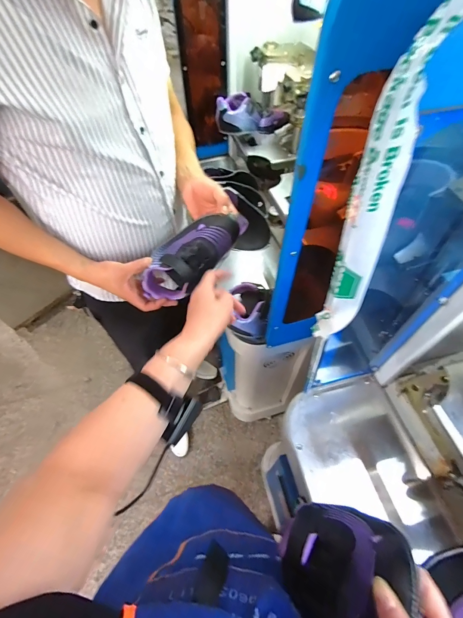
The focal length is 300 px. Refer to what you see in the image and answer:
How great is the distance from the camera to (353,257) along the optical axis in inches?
10.29

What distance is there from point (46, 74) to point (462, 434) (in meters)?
0.76

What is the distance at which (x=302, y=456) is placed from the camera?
564 mm

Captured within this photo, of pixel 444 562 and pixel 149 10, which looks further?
pixel 149 10

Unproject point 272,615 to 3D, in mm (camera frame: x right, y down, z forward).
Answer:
(39, 293, 283)

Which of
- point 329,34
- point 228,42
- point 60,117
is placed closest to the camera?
point 329,34

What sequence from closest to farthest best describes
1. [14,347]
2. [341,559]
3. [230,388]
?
[341,559], [230,388], [14,347]

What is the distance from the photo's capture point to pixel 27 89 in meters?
0.40

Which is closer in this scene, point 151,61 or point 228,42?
point 151,61

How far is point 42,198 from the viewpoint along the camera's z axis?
1.768 feet

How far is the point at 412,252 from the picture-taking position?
0.58 m

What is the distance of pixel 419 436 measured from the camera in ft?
1.95

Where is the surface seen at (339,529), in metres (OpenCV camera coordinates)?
(0.128, 0.260, 0.350)

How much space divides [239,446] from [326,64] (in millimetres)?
1389

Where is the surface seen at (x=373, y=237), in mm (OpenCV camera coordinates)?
(114, -57, 238)

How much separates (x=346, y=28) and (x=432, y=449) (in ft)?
2.21

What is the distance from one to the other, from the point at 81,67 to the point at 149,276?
34.1cm

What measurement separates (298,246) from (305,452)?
1.291ft

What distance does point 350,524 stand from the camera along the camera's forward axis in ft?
1.15

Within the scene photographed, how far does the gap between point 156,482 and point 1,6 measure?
1.42 m

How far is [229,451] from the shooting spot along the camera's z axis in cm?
134.5

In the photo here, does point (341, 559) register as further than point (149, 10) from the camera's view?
No

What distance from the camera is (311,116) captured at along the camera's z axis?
296mm
